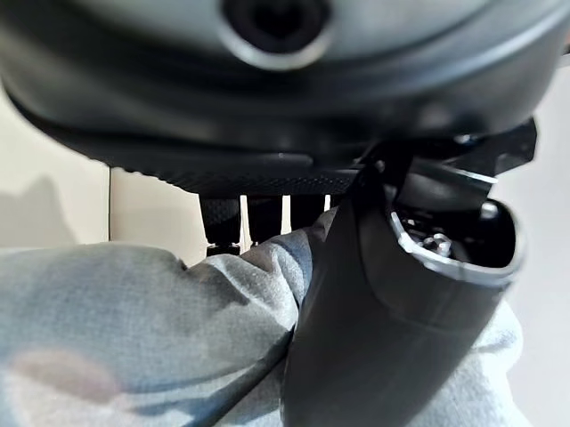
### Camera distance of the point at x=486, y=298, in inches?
2.9 in

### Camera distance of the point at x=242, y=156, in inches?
3.0 in

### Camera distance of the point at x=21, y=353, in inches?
4.0 in

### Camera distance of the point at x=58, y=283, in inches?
4.4 in

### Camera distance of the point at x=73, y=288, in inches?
4.4 in

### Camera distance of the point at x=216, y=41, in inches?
2.0 in

